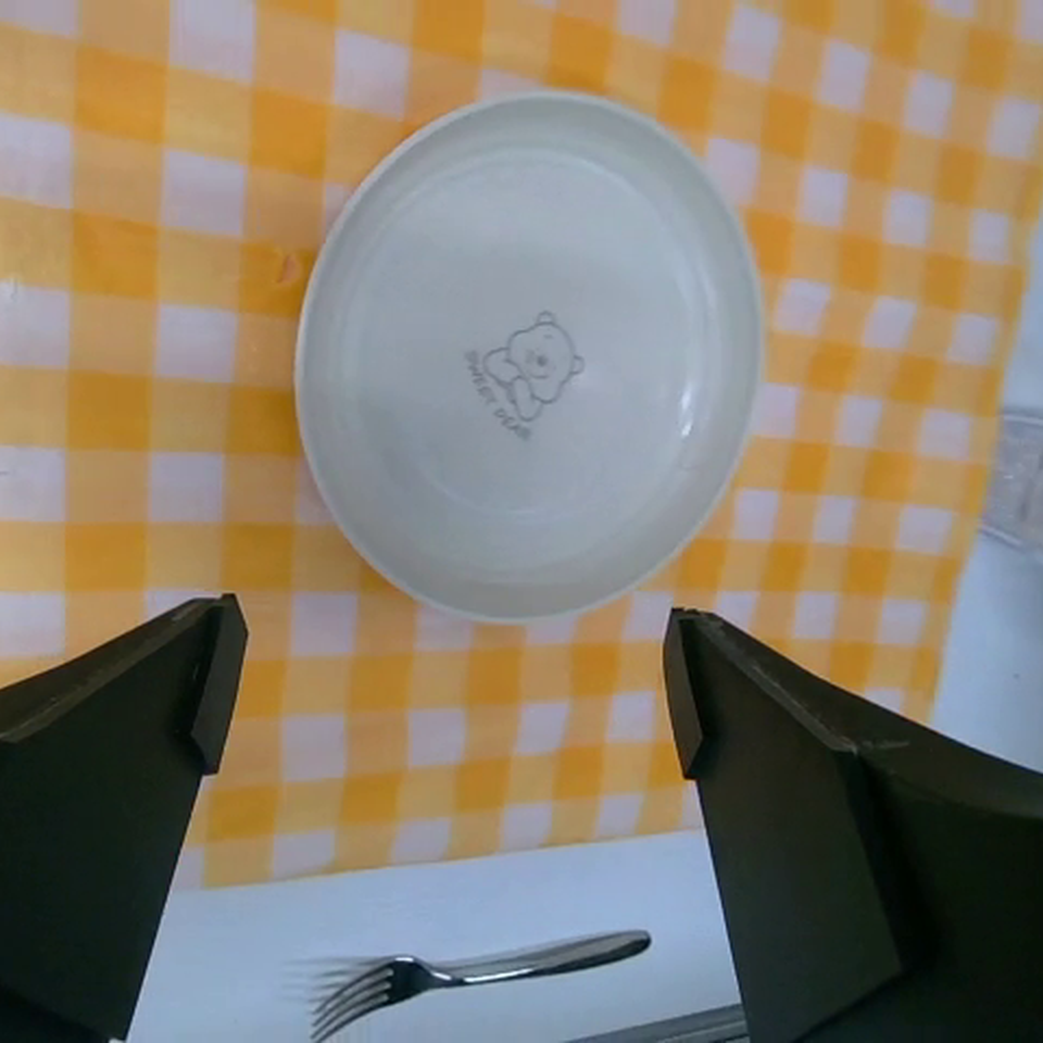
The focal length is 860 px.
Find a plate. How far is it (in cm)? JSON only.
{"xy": [529, 368], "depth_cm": 33.8}
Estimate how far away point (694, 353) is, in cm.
36.3
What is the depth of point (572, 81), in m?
0.316
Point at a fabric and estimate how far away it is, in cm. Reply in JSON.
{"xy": [64, 205], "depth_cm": 26.1}
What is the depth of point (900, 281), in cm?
40.3
